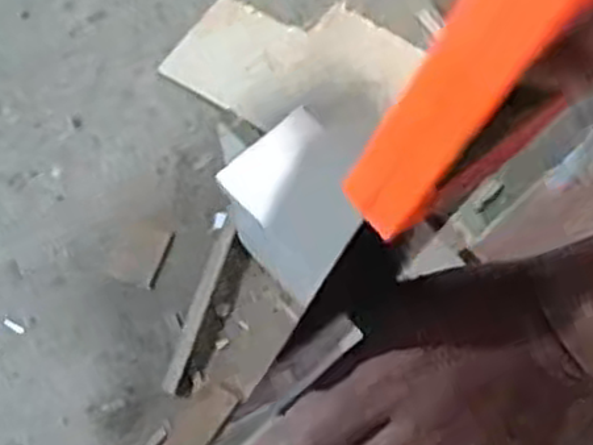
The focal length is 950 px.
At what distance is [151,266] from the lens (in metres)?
1.212

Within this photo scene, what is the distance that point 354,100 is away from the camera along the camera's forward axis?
4.317 feet

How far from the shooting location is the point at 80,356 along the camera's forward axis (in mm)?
1176

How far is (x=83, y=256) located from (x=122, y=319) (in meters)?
0.101

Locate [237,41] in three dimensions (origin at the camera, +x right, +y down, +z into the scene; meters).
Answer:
(-0.083, -0.253, 1.327)

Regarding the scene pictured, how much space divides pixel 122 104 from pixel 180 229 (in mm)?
205

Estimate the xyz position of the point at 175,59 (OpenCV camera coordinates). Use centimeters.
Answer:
(-16.7, -22.5, 131.4)

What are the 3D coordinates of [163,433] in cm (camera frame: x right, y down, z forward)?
(-15.8, 25.2, 113.8)

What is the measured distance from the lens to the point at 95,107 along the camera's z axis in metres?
1.296

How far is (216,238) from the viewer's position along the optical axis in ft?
3.977

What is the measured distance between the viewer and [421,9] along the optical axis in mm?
1339

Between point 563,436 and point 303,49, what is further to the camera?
point 303,49

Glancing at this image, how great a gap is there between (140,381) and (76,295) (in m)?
0.141

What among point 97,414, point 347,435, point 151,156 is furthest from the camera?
point 151,156

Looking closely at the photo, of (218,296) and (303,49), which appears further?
(303,49)

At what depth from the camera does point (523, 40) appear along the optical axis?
22.0cm

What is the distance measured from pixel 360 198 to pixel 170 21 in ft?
3.621

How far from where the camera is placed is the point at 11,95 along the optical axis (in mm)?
1302

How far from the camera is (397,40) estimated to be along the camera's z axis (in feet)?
4.370

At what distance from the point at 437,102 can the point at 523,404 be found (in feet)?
0.571

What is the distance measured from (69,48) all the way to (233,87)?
23.8 cm

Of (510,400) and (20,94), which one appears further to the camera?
(20,94)

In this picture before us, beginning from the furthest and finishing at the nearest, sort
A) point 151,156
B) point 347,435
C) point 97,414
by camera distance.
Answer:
point 151,156 → point 97,414 → point 347,435
